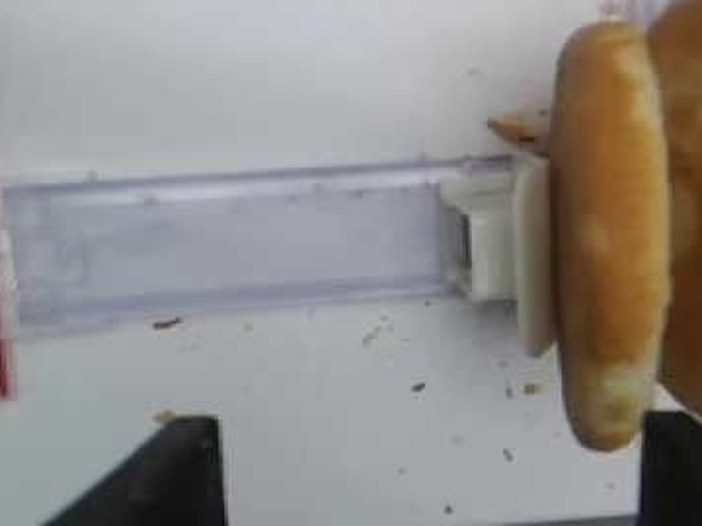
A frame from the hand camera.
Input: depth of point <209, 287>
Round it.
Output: In this image, the depth of point <209, 287> is roughly 25 centimeters.
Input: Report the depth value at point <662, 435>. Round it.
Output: From the lens, point <662, 435> is about 11 centimeters away.
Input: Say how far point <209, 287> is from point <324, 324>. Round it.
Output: Point <209, 287> and point <324, 324> sit about 3 centimeters from each other.
